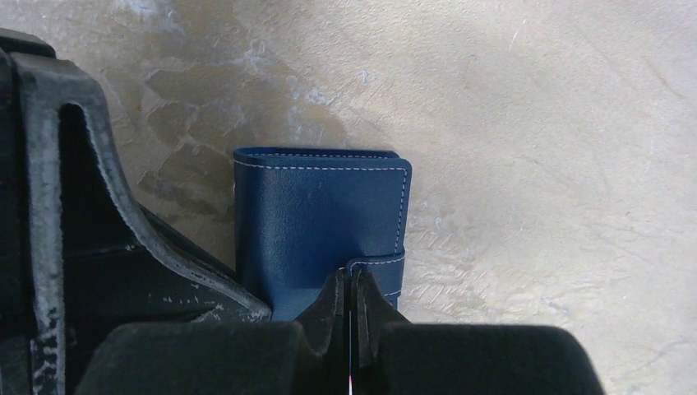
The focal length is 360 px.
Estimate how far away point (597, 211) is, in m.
0.207
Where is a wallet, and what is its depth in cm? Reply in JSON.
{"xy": [323, 197], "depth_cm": 14.4}
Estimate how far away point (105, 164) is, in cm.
7.2
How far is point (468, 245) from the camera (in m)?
0.196
